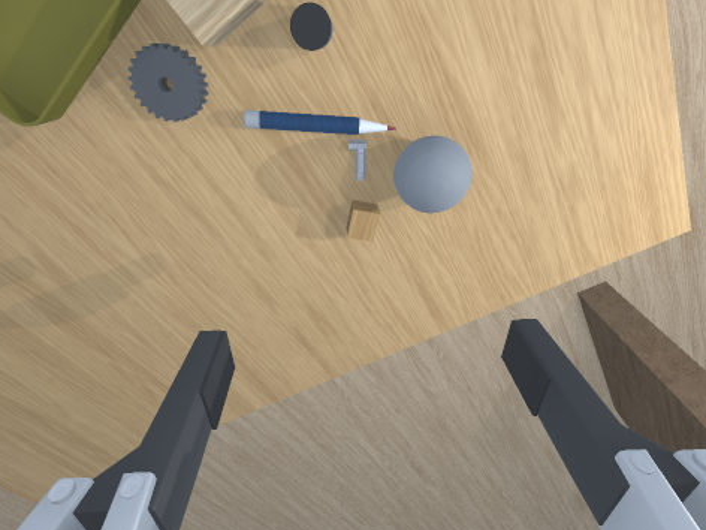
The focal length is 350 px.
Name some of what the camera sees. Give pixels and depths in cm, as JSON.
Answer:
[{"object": "gear", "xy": [156, 84], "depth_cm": 25.9}, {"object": "block", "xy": [362, 220], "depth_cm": 32.0}, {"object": "ball", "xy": [433, 174], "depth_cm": 25.9}, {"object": "hex key", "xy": [361, 157], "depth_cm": 30.3}, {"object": "cylinder", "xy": [310, 26], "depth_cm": 21.9}, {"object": "marker", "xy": [311, 123], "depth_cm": 28.0}]

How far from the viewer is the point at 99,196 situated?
0.323 metres

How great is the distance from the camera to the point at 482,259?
1.231 feet

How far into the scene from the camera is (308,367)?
456mm

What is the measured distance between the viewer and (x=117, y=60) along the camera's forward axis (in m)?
0.262

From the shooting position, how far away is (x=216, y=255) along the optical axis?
362 mm

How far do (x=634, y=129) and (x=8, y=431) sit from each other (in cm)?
83.7

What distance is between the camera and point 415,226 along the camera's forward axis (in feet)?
1.151

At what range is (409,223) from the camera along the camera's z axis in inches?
13.74

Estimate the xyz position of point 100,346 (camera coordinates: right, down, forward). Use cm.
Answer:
(-30.1, 9.5, 42.6)

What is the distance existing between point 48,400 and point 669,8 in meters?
1.506

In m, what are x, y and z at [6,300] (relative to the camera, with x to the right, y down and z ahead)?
(-0.378, 0.037, 0.384)

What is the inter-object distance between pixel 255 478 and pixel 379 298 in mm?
1997

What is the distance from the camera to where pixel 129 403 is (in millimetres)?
483
